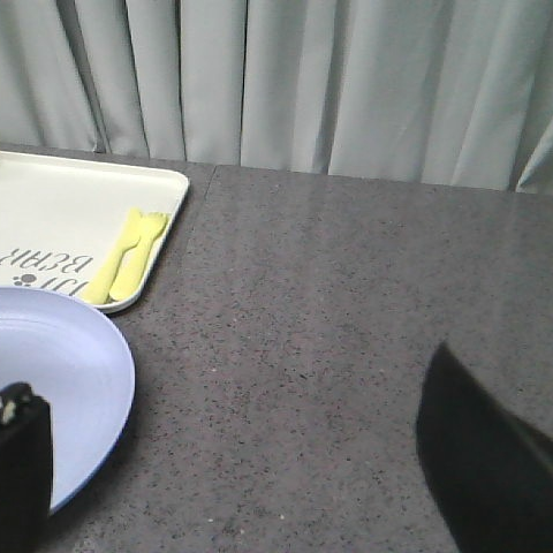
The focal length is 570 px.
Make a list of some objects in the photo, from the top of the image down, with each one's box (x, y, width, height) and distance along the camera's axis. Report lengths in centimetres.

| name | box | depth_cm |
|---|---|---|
| yellow plastic fork | [79, 207, 64, 98] | 49.3 |
| yellow plastic fork | [109, 212, 59, 89] | 50.8 |

